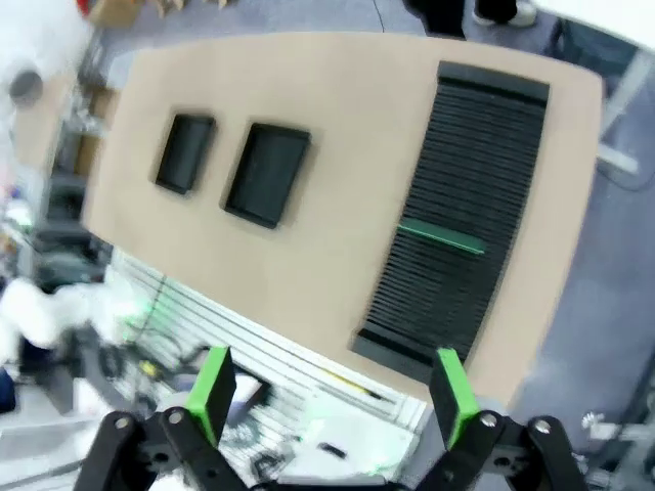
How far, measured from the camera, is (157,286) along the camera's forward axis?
0.993 meters

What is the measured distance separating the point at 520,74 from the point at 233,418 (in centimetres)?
87.4

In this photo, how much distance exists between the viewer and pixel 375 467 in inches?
26.39

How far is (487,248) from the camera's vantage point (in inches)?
19.66

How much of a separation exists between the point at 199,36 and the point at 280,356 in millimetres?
2120

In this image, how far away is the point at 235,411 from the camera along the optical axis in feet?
2.469

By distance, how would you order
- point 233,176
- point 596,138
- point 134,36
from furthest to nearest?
point 134,36
point 233,176
point 596,138

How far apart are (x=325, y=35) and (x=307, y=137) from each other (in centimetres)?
23.3

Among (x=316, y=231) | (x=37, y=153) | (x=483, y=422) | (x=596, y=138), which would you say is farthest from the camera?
(x=37, y=153)

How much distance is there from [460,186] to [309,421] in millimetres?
591

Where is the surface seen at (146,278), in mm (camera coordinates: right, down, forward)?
(-546, 71, 1016)

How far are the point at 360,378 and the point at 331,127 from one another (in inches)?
19.83

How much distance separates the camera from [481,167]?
50.1cm

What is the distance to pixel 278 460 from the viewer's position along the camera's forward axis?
811 mm

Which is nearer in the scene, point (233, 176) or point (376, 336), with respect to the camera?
point (376, 336)

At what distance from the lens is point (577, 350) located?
1.155 m

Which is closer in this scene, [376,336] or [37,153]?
[376,336]

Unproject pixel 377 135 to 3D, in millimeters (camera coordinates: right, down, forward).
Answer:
(84, -202, 592)

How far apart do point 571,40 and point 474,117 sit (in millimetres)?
773

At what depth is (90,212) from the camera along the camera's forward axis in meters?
0.948

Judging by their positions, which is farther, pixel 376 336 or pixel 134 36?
pixel 134 36

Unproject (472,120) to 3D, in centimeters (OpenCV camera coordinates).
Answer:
(22.2, -20.7, 50.5)

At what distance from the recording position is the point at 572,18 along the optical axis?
44.2cm
